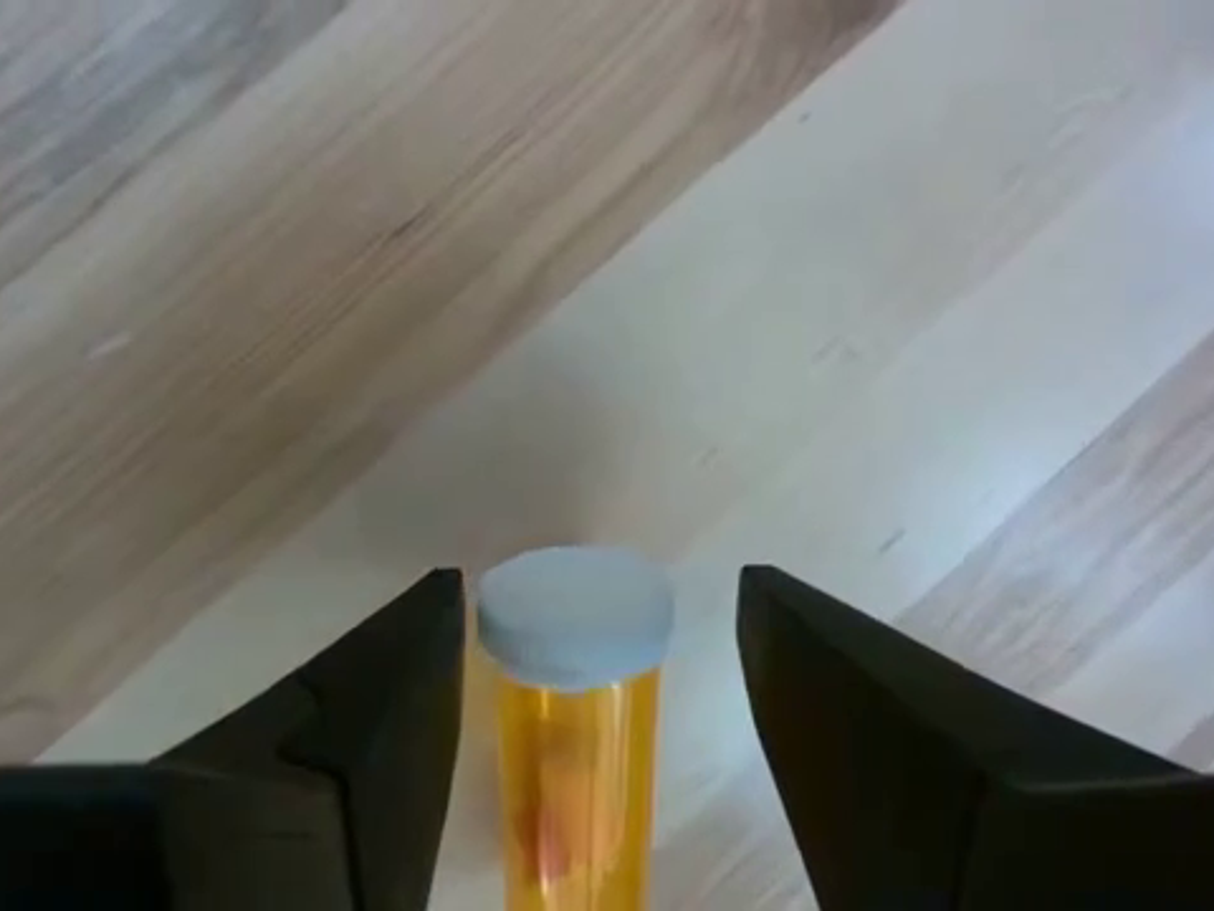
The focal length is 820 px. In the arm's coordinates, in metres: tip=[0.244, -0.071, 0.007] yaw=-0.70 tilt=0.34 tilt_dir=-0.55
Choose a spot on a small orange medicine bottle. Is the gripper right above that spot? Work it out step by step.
Small orange medicine bottle: at (570, 745)
Going straight down, the gripper lands at: (602, 606)
Offset right in the image ≈ -0.006 m
Offset up in the image ≈ -0.018 m
Image right, in the arm's axes = (cos(yaw), sin(yaw)) = (cos(-0.70), sin(-0.70)) = (0.765, -0.644)
Image up, in the arm's axes = (-sin(yaw), cos(yaw)) = (0.644, 0.765)
Move = offset right * image right + offset up * image up = -0.006 * (0.765, -0.644) + (-0.018) * (0.644, 0.765) = (-0.016, -0.010) m
Goal = tip + move = (0.244, -0.071) + (-0.016, -0.010) = (0.228, -0.081) m
Distance to move = sqrt((-0.016)^2 + (-0.010)^2) = 0.019 m
Lined up (within 0.02 m)? 0.019 < 0.02, so yes
